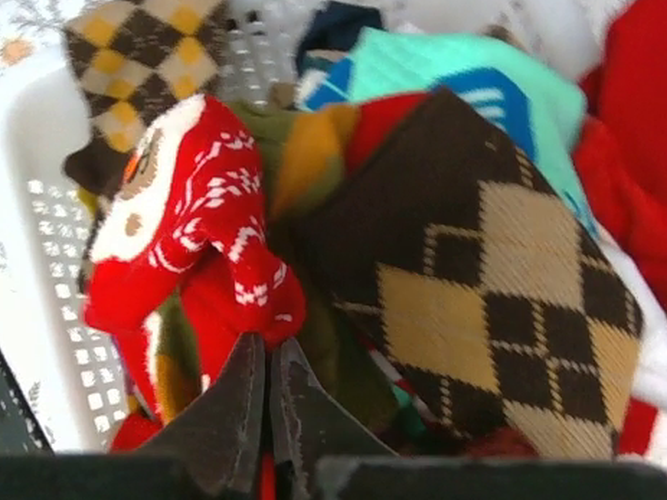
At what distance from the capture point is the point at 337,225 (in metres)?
0.195

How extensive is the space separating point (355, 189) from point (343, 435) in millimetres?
118

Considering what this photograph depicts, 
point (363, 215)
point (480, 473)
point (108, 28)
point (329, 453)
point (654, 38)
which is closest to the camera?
point (480, 473)

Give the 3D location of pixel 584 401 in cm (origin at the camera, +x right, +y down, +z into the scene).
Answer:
(7.8, 4.8, 20.3)

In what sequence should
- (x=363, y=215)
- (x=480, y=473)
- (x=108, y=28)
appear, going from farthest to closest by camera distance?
(x=108, y=28), (x=363, y=215), (x=480, y=473)

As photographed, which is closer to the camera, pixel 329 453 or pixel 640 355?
pixel 329 453

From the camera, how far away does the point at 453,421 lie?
0.205 m

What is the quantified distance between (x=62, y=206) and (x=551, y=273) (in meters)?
0.222

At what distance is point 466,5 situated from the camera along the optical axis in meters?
0.309

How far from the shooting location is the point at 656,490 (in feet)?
0.112

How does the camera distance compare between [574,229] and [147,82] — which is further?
[147,82]

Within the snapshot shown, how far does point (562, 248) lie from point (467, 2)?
157mm

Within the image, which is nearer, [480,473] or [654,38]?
[480,473]

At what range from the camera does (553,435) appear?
0.661ft

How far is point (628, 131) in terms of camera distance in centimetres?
23.9

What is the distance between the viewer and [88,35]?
0.882ft

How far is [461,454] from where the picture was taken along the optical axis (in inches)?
7.94

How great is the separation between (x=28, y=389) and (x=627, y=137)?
0.337 metres

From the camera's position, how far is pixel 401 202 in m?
0.198

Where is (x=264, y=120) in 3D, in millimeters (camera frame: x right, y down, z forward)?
(-26, -48, 230)

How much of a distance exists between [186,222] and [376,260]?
7.5 centimetres

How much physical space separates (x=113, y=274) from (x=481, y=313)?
0.114m

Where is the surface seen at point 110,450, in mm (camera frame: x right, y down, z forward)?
(-95, 85, 254)
